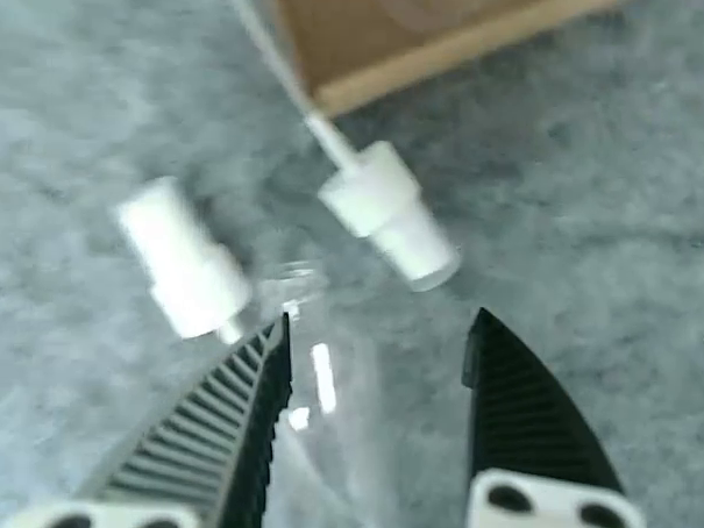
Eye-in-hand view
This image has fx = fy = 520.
Q: How much distance separates the camera from the spot at pixel (404,448)?
1) 38 centimeters 2) 18 centimeters 3) 9 centimeters 4) 4 centimeters
A: 2
Q: Could you estimate how far the spot at pixel (525,232) is from the camera?
1) 9 centimeters 2) 16 centimeters
A: 2
Q: Is the spot at pixel (499,513) at a shallower depth than the spot at pixel (29,198)?
1) No 2) Yes
A: 2
Q: The spot at pixel (608,85) is how far from the camera?
1) 7 centimeters 2) 11 centimeters 3) 16 centimeters
A: 3
Q: What's the straight distance from the spot at pixel (499,513) over to the spot at pixel (404,448)?
1) 22 centimeters 2) 11 centimeters
A: 2
Q: distance camera the spot at pixel (55,397)
1) 17 centimeters 2) 33 centimeters 3) 9 centimeters
A: 1
Q: what is distance of the spot at pixel (270,78) to the camera
1) 8 centimeters 2) 15 centimeters
A: 2
Q: Estimate, in the real 3D scene, the distance from the spot at pixel (55,397) to the spot at pixel (270,78).
1) 22 centimeters 2) 12 centimeters
A: 2
